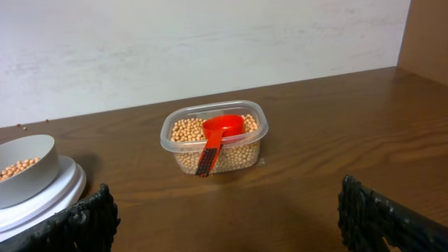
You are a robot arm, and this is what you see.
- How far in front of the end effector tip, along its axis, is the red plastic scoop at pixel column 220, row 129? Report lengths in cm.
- around 22.0cm
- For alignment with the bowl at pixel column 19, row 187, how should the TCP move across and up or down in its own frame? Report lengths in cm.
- 25.3cm left / 11.7cm down
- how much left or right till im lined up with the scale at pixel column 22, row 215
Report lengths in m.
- 0.250m left
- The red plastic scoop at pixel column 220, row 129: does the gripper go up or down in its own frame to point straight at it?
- down
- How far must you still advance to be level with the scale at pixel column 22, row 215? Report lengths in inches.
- around 5.3in
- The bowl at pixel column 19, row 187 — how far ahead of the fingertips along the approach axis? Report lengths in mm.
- around 149mm
